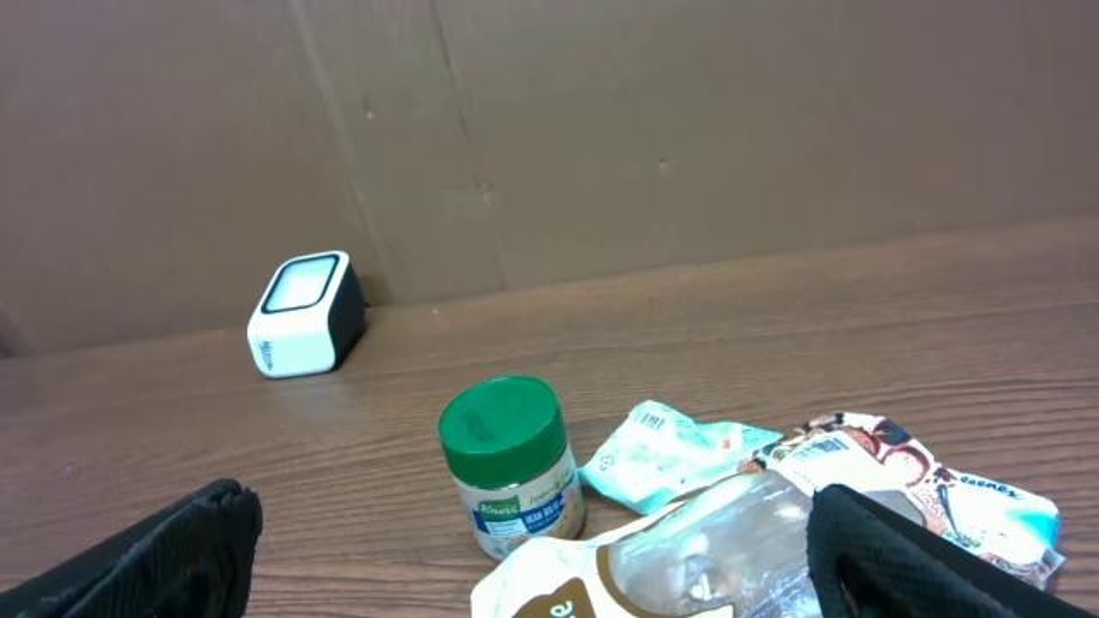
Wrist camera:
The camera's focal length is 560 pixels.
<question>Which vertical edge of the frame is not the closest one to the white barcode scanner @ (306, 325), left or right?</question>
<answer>right</answer>
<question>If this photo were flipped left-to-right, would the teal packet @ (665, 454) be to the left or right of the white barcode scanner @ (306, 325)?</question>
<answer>left</answer>
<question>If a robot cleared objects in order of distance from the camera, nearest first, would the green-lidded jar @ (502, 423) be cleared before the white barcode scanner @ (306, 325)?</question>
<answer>yes</answer>
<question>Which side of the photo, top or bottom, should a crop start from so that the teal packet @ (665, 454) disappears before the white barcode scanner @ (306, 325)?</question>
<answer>bottom</answer>
